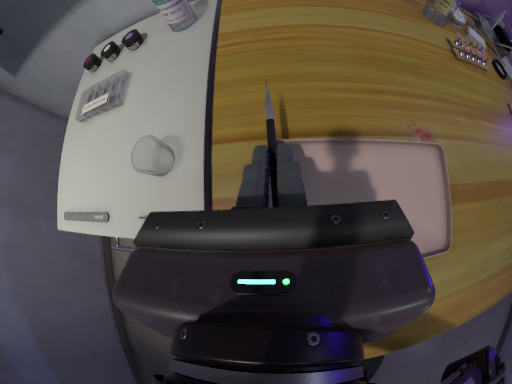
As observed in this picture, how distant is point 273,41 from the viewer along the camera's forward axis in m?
0.227

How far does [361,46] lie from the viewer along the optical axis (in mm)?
209

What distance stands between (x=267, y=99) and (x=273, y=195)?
8.4cm

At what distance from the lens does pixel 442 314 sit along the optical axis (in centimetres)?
15.7

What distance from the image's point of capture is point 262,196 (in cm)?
10.6

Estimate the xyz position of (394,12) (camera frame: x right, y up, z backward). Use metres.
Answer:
(0.253, 0.328, -0.206)

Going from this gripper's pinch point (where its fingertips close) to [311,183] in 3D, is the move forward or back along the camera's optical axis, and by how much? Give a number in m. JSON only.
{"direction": "forward", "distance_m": 0.028}

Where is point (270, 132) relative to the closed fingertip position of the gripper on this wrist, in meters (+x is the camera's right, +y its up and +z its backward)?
(-0.002, 0.020, -0.002)

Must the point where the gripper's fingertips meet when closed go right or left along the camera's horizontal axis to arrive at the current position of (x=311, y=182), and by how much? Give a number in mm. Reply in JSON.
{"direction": "right", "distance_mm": 39}

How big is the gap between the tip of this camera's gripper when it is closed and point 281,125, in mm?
69

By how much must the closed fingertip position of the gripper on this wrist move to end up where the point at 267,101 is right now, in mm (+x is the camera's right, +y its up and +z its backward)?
(-4, 50, -5)

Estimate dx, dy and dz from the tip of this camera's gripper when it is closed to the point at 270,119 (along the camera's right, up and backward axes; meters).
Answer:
(-0.002, 0.032, -0.003)

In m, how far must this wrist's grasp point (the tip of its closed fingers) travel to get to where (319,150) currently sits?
0.058

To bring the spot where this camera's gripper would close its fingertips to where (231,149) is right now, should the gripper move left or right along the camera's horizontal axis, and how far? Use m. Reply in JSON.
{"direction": "left", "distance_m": 0.040}

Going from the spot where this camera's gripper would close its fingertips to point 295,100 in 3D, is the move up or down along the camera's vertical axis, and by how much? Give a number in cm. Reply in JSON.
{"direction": "up", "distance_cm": 7.5}

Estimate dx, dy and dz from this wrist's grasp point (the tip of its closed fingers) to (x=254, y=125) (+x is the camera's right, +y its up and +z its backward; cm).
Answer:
(-1.5, 4.4, -5.7)

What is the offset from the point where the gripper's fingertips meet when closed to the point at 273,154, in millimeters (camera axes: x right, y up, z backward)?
(0, 1, 1)

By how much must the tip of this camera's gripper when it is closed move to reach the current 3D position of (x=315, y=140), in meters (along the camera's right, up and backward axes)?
(0.042, 0.019, -0.022)
